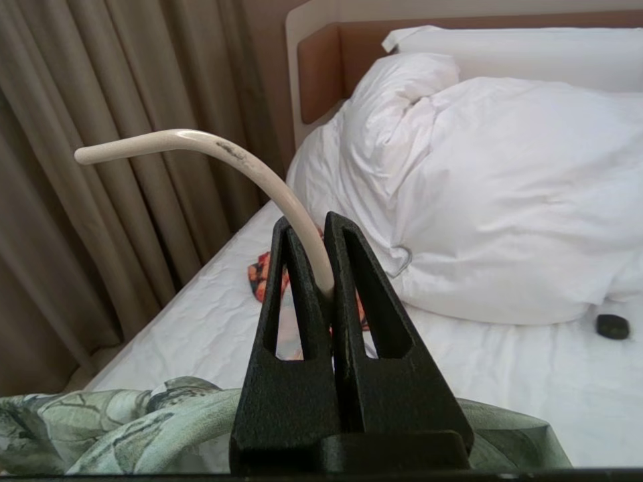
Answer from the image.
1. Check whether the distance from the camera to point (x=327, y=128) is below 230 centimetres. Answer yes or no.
Yes
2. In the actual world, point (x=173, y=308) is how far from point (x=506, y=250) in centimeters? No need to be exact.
84 centimetres
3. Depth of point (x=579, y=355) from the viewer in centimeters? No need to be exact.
93 centimetres
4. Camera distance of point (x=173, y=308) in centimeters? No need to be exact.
116 centimetres
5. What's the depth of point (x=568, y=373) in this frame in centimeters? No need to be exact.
90 centimetres
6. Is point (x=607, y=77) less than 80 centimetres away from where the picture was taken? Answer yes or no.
No
